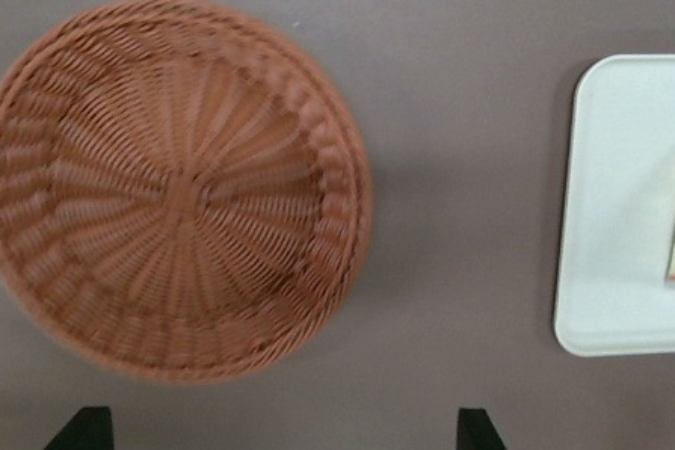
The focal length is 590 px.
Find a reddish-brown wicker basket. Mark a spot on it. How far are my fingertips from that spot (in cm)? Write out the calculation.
Where the fingertips would meet: at (289, 417), depth: about 16.3 cm
Reddish-brown wicker basket: at (172, 192), depth: about 47.2 cm
Ahead = object depth - fingertip depth = 47.2 - 16.3 = 30.9 cm
Right of the fingertips: about -11.7 cm
Down from the fingertips: about -8.2 cm
Straight-line distance = sqrt(ahead^2 + right^2 + down^2) = sqrt(30.9^2 + (-11.7)^2 + (-8.2)^2) = 34.0 cm
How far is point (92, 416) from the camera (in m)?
0.14
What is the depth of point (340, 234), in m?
0.46
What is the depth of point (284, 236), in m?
0.49
